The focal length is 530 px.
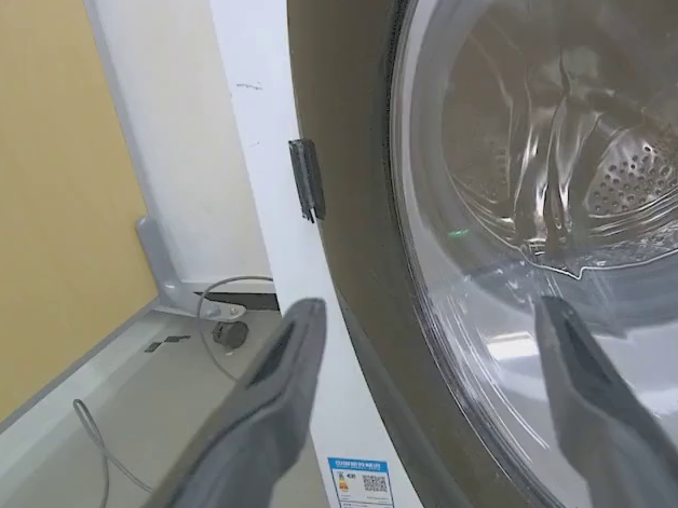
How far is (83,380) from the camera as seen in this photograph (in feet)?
3.375

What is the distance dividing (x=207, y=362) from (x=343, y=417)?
1.921ft

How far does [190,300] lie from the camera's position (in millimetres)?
1185

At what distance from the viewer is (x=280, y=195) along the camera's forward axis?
0.455m

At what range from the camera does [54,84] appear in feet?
3.126

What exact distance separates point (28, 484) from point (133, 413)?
6.92 inches

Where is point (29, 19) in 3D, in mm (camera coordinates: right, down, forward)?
(-471, -360, 909)

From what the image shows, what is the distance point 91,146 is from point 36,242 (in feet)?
0.652

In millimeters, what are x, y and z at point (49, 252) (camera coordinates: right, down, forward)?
(-470, 1, 957)

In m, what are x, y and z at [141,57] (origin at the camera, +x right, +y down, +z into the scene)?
(-0.346, -0.349, 1.029)

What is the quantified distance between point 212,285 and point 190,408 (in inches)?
12.90

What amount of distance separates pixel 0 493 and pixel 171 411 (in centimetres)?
25.8

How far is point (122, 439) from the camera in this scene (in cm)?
92.2

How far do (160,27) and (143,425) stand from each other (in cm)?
68.3

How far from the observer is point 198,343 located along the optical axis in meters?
1.152

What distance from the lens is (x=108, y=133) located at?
3.469 feet

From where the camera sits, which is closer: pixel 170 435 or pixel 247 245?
pixel 170 435

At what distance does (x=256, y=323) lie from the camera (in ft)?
3.714

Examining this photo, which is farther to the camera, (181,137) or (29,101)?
(181,137)

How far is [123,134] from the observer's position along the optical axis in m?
1.088

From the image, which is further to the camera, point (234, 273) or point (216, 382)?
point (234, 273)
